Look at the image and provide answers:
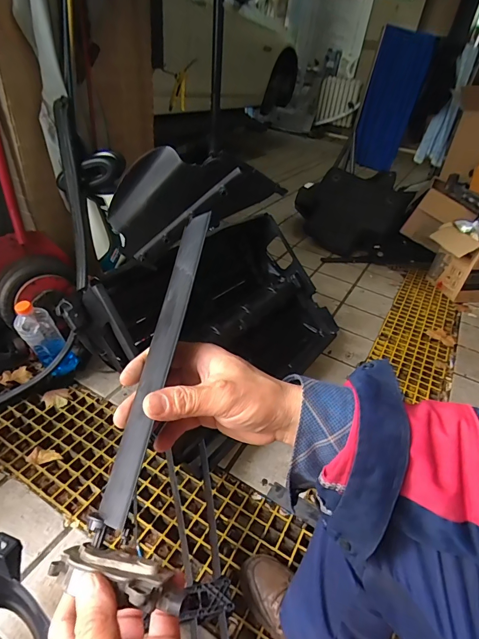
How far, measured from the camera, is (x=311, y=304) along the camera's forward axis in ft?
4.612

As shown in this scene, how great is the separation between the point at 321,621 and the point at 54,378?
1.000 meters

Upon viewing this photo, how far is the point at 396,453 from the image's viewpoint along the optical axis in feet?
1.019

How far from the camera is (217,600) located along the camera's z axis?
649 mm

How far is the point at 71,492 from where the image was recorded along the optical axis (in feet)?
2.916

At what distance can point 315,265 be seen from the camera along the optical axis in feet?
6.921

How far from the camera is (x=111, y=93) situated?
1.286 meters

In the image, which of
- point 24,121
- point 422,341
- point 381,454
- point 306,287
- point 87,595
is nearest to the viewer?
point 87,595

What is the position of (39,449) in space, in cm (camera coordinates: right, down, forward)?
(-52.1, 33.9, 96.3)

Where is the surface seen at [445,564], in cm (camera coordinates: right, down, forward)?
(19.6, 23.3, 34.7)

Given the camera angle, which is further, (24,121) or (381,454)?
(24,121)

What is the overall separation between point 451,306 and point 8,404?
1.951 meters

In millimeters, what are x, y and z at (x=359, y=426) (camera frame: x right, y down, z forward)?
(103, 92, 316)

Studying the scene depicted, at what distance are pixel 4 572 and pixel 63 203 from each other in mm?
1052

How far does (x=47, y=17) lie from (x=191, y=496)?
125.8 centimetres

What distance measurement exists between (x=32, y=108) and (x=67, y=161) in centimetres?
15.9

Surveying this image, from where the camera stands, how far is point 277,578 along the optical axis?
0.735 meters

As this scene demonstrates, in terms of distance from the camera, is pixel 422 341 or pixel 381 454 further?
pixel 422 341

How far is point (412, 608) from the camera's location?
377mm

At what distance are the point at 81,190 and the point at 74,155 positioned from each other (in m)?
0.108

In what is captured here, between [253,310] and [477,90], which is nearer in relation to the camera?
[253,310]

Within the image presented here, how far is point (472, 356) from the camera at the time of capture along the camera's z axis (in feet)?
5.011

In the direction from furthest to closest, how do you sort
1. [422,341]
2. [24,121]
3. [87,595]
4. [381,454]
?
[422,341]
[24,121]
[381,454]
[87,595]
